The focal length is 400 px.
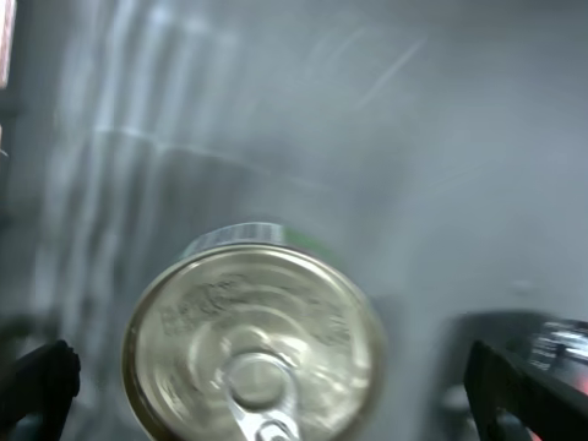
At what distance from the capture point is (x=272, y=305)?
121mm

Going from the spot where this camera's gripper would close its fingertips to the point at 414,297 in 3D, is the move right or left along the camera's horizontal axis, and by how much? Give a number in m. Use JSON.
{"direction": "right", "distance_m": 0.050}

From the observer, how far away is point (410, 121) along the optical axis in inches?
5.28

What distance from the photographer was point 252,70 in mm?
128

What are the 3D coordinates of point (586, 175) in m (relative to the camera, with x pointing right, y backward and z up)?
(0.101, -0.143, 0.016)

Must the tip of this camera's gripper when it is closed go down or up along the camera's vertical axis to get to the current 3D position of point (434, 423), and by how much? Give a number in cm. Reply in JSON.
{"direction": "down", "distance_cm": 4.5}

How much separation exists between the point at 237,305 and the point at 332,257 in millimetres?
40

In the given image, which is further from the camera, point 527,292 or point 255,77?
point 527,292

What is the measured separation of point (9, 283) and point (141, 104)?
0.080 metres

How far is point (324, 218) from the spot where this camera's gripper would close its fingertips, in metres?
0.058

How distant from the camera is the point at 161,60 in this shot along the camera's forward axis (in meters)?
0.126

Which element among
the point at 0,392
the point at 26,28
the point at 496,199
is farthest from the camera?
the point at 496,199

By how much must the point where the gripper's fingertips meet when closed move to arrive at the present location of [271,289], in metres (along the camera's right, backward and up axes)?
(-0.001, -0.026, 0.013)

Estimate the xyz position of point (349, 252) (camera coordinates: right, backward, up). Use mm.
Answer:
(20, -142, -11)

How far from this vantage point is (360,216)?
0.139 metres

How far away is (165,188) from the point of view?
0.441 ft

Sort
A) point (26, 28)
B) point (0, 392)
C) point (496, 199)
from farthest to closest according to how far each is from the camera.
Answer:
point (496, 199) > point (26, 28) > point (0, 392)

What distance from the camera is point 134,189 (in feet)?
0.439

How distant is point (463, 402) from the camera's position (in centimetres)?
15.6

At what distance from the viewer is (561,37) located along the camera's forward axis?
13.2 cm

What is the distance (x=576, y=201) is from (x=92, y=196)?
16.9cm

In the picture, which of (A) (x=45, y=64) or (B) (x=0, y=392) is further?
(A) (x=45, y=64)

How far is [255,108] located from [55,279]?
0.307 feet

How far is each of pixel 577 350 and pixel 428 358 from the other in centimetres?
5.5

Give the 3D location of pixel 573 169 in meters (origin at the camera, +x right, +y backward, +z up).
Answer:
(0.097, -0.142, 0.018)
